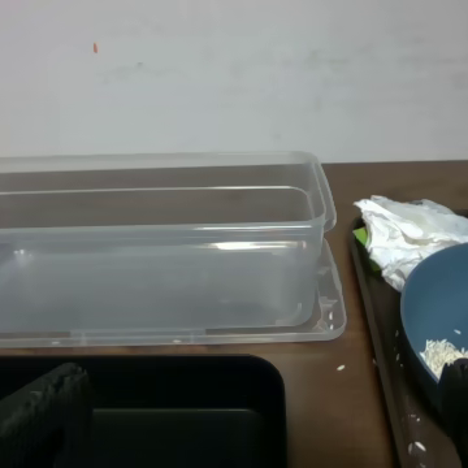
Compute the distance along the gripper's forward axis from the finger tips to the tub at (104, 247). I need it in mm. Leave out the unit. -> 175
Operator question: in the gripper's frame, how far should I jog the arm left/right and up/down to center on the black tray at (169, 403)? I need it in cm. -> left: 6.0; down: 14.4
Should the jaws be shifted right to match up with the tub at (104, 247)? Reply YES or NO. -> NO.
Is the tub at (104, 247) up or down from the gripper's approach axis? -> down
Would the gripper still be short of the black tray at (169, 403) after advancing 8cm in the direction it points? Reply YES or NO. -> YES.
